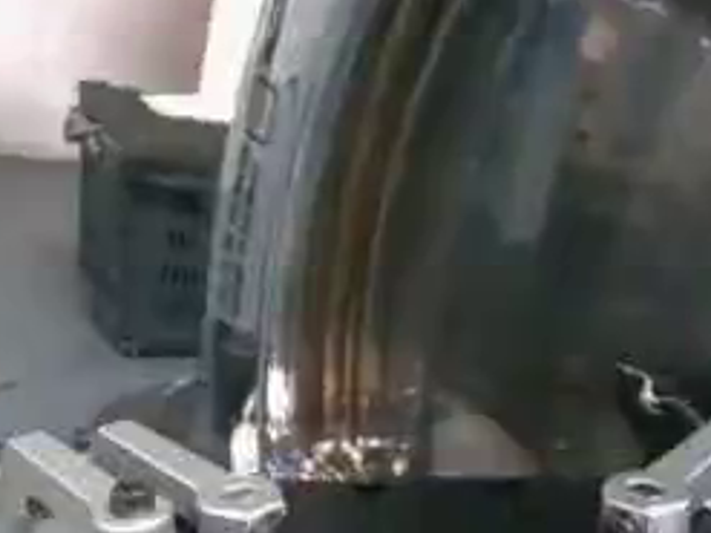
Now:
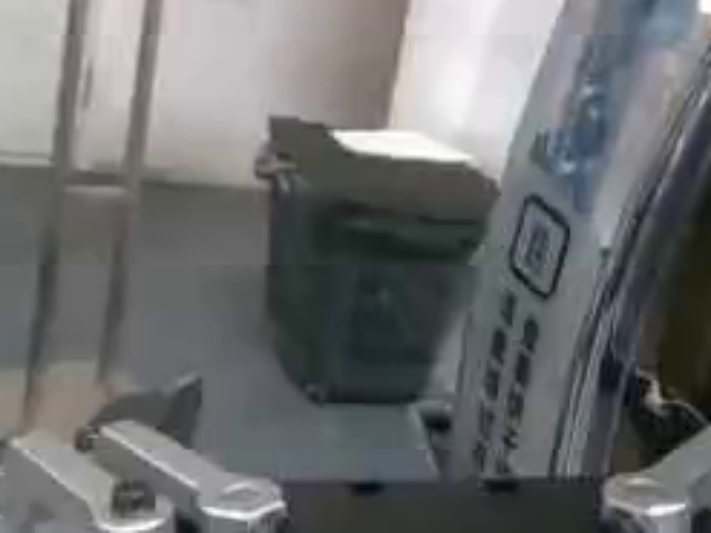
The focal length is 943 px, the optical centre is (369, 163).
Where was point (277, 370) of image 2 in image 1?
[90, 326]
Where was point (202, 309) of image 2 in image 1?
[13, 273]
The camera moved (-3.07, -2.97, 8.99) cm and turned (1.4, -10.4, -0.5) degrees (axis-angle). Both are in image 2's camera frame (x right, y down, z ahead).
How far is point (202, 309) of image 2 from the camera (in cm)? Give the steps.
Same point in image 1: (13, 273)
Lens distortion: small
With the camera's turn undone = (13, 273) rotated by (-1.4, 10.4, 0.5) degrees = (196, 288)
Shift in y = 288 - 309 = -21 px
Pixels from centre = 288 - 163 = 125 px
Depth = (focal length * move down - pixels from centre * move ahead) / shift = (943 * (-2.97) - 125 * 8.99) / (-21) = (-2800.71 - 1123.75) / (-21) = -3924.46 / (-21) = 186.9 cm
